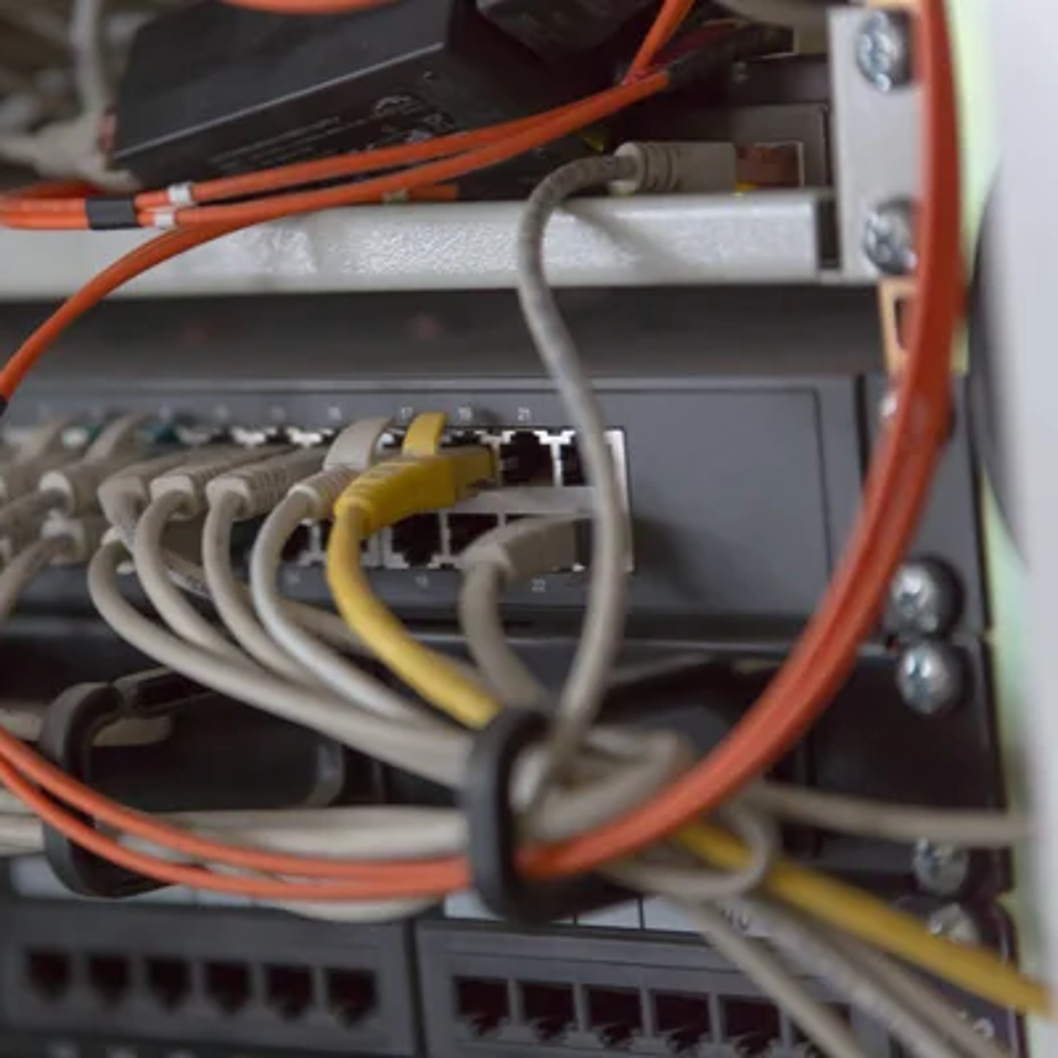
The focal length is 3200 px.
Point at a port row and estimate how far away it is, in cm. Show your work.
Position in the image: (204, 985)
Endpoints: (27, 974), (379, 998)
Size in the image = sqrt((379 - 27)**2 + (998 - 974)**2) = 353 px
Physical size ~ 8.4 cm
Distance = focal length * physical size / size in the image = 3200 * 8.4 / 353 = 76.1 cm
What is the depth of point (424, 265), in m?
0.71
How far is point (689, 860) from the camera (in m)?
0.61
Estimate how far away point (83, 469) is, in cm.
73.3
